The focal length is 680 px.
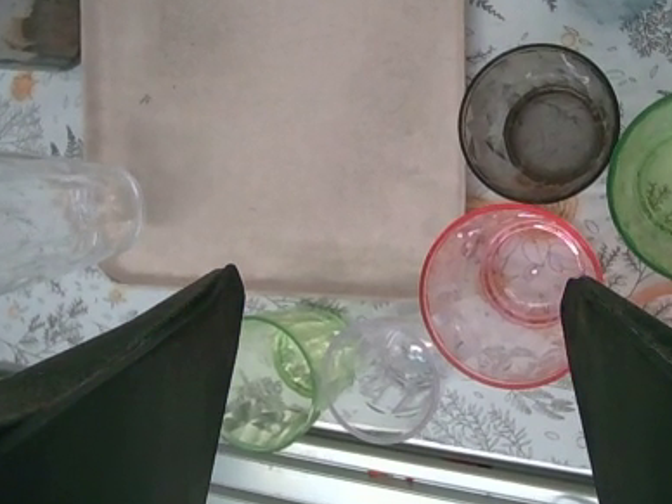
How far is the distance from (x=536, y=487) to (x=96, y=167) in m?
0.324

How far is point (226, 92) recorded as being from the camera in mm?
449

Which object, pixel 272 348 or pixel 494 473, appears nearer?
pixel 272 348

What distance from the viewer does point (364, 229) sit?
1.374 ft

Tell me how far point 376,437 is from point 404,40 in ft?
0.797

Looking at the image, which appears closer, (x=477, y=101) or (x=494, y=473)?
(x=477, y=101)

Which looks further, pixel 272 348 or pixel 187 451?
pixel 272 348

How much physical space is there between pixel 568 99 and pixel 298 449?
0.277 meters

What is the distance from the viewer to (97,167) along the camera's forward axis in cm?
43.0

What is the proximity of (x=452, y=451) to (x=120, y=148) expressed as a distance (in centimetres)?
30.1

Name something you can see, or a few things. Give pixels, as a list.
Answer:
- pink glass [511,290]

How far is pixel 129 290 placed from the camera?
0.500m

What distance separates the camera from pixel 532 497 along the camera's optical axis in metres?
0.397

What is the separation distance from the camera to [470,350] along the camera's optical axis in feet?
1.045

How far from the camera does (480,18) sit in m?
0.380

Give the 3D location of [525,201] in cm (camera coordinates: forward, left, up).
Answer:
(30.6, -8.7, 2.3)

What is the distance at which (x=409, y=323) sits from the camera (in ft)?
1.360

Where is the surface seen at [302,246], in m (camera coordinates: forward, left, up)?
(0.437, 0.020, 0.004)
